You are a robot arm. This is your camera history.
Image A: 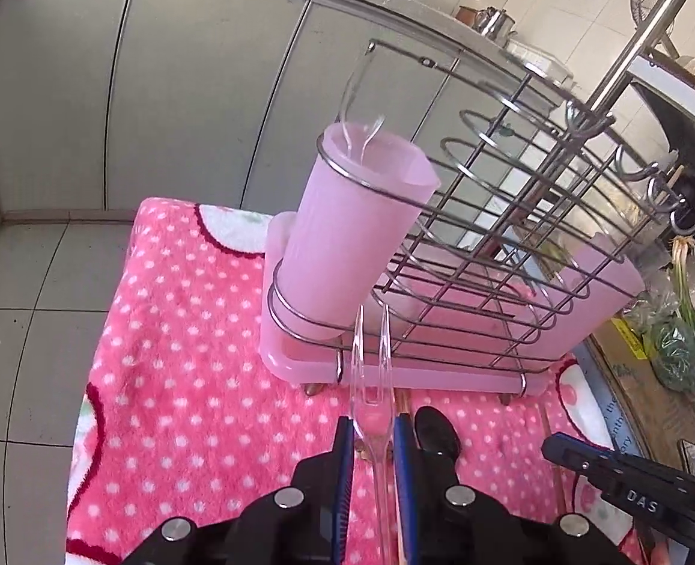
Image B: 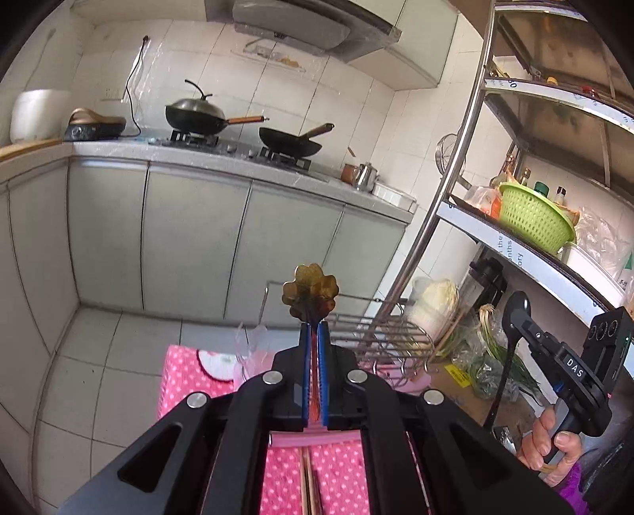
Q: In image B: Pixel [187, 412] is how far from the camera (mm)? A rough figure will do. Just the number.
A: 58
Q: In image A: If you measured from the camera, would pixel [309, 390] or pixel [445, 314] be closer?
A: pixel [309, 390]
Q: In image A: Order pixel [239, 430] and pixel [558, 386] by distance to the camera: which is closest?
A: pixel [239, 430]
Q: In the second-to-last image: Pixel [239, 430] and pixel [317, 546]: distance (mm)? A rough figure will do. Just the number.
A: 168
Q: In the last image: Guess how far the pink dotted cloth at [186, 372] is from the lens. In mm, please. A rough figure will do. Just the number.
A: 350
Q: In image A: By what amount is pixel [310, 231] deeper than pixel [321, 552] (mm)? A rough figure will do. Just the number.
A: 126
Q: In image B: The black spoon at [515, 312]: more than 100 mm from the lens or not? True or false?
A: true
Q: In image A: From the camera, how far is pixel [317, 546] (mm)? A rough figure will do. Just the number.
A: 62
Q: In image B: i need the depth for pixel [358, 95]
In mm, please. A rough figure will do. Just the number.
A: 1237
